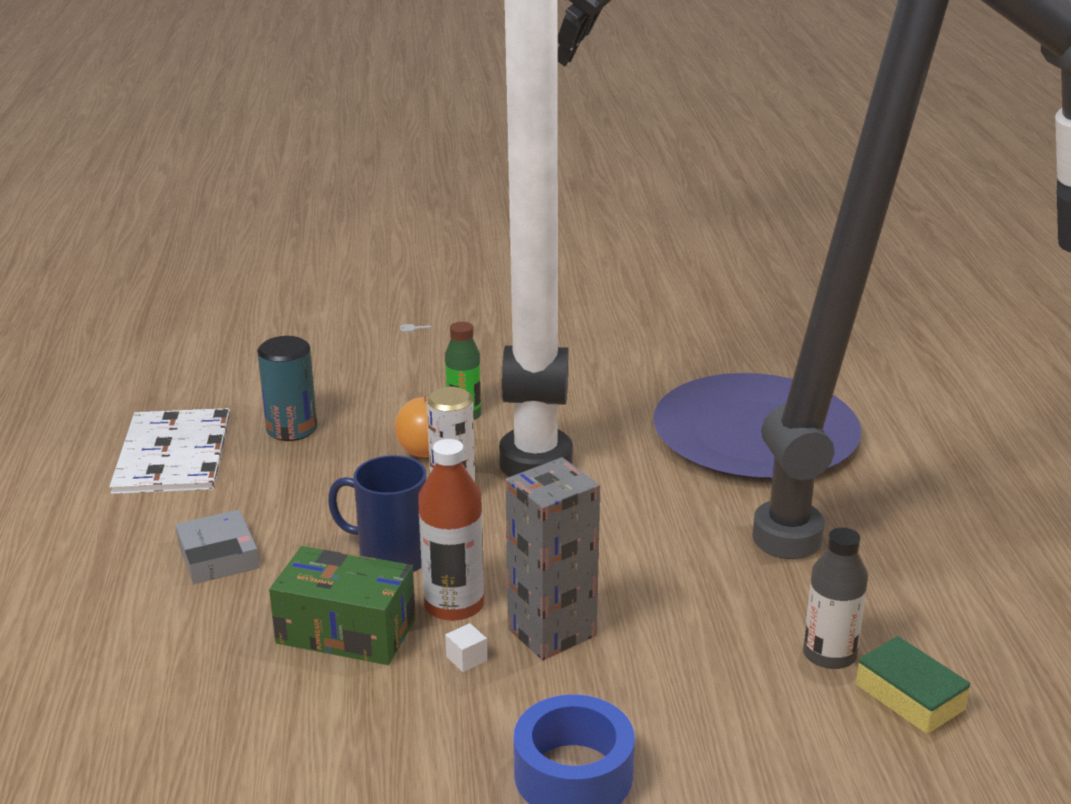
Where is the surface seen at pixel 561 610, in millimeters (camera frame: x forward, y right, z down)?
(1407, 26, 209)

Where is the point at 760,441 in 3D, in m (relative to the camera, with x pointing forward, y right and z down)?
(1.786, 0.286, 0.050)

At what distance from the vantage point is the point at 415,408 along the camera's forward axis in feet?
5.676

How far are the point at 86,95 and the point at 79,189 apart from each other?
23.25 inches

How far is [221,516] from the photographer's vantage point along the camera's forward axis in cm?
160.0

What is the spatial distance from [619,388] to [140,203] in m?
1.070

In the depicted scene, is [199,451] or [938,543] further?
[199,451]

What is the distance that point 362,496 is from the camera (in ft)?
4.948

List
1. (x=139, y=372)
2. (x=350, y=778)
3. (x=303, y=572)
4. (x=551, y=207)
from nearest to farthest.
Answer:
(x=350, y=778) → (x=303, y=572) → (x=551, y=207) → (x=139, y=372)

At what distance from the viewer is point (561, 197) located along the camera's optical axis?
2.532 m

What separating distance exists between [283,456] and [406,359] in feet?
0.956

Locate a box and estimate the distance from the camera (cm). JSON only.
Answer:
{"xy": [343, 605], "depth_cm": 139.4}

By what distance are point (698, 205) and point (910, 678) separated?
4.283 feet

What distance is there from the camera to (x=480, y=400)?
1.843 m

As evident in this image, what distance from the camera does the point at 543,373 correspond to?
64.82 inches

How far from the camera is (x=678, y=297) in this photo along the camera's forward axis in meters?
2.166

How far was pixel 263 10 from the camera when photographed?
146.06 inches

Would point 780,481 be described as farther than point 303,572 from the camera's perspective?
Yes
